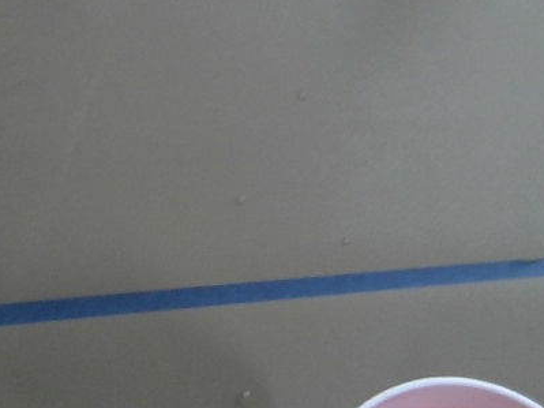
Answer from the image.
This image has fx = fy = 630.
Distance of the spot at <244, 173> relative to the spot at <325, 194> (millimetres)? Approximately 44 millimetres.
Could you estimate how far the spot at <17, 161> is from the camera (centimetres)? Approximately 31.2 centimetres.
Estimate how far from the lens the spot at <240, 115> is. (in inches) Approximately 13.5 inches.
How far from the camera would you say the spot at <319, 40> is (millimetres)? Approximately 371 millimetres.
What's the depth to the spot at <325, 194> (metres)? Approximately 0.336 metres.
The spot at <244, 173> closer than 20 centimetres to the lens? Nope.
